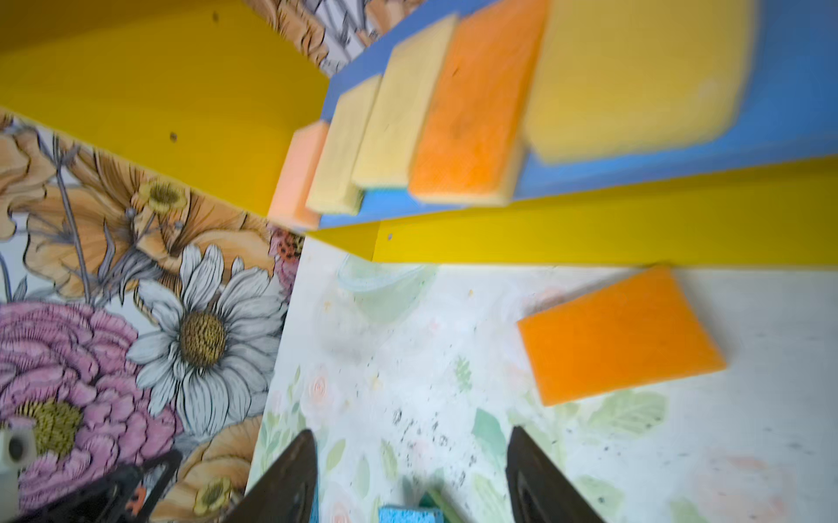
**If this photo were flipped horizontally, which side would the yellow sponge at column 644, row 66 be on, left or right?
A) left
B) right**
A) left

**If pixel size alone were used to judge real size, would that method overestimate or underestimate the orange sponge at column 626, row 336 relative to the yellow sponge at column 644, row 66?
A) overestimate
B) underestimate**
B) underestimate

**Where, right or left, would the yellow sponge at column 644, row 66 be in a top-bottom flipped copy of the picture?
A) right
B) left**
A) right

